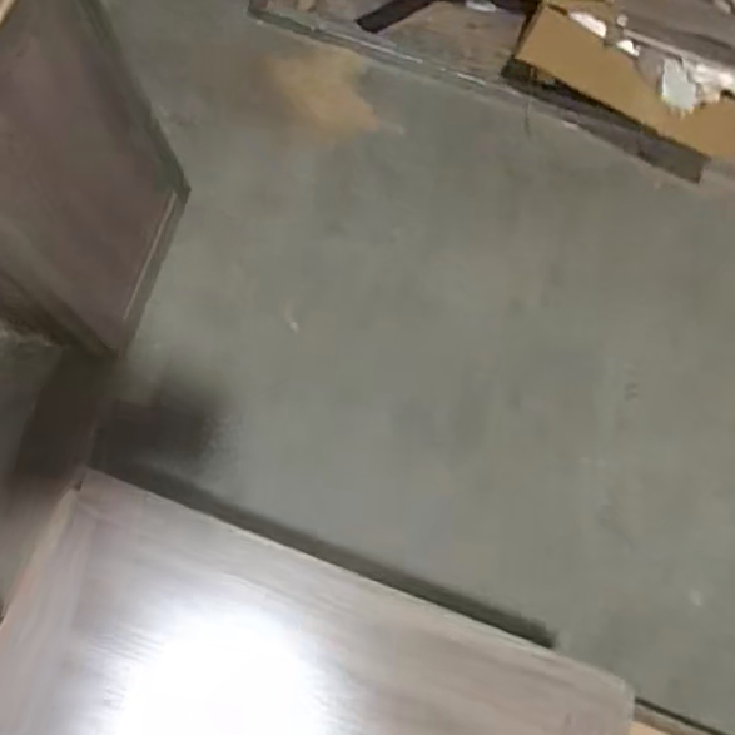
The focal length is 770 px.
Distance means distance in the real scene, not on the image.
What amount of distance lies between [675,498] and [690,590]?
0.148 meters

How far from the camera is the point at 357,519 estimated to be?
1468mm

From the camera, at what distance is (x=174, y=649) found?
926 mm

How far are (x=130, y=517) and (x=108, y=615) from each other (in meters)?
0.104

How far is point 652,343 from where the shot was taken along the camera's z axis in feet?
5.203

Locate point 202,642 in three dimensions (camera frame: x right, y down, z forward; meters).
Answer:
(-0.193, 0.302, 0.935)

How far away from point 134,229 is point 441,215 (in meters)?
0.667

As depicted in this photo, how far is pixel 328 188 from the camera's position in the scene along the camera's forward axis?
1.638 metres

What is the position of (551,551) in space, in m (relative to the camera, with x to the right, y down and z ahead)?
(0.307, 0.300, 1.481)

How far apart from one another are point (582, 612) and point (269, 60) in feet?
4.214

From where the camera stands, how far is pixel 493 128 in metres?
1.778

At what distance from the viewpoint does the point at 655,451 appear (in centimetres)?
155.2

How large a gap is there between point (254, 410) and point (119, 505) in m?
0.573

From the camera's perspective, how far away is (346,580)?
0.991 meters

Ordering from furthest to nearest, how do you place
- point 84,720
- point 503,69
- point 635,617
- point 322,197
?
point 503,69 > point 322,197 > point 635,617 > point 84,720

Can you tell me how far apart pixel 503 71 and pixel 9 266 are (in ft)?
4.178

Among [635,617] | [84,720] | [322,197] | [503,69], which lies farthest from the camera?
[503,69]

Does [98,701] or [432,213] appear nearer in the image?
[98,701]

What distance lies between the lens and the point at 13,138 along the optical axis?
2.935 ft

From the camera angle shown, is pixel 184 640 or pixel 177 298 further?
pixel 177 298

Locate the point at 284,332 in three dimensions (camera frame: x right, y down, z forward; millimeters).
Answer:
(-169, -76, 1549)

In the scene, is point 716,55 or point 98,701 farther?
point 716,55

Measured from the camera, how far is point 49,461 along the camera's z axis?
136.0 centimetres
